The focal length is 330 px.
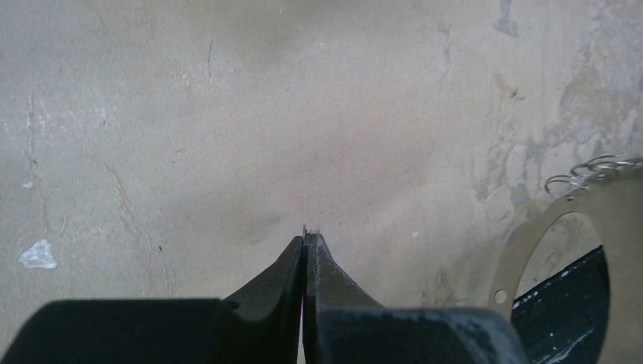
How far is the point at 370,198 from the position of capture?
0.257 m

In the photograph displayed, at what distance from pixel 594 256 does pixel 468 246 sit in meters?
0.157

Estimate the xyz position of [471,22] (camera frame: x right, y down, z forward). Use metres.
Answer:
(0.136, -0.152, 0.303)

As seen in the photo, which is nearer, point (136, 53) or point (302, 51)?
point (136, 53)

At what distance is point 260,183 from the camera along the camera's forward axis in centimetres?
23.0

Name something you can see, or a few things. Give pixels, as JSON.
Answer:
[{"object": "keyring", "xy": [575, 180]}]

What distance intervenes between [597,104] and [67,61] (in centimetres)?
48.1

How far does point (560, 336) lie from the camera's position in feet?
1.007

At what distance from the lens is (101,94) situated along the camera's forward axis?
20.2 cm

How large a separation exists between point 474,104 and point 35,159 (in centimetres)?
33.1

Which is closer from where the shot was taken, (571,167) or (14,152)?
(14,152)

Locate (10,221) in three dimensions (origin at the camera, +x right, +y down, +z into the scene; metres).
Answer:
(-0.180, 0.021, 0.184)

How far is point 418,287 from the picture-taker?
266 millimetres

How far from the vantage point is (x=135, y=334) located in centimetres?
3.1

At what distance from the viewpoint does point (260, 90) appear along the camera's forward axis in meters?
0.235

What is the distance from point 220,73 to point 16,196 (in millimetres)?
140

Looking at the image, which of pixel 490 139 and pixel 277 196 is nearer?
pixel 277 196

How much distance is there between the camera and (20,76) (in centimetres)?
19.0
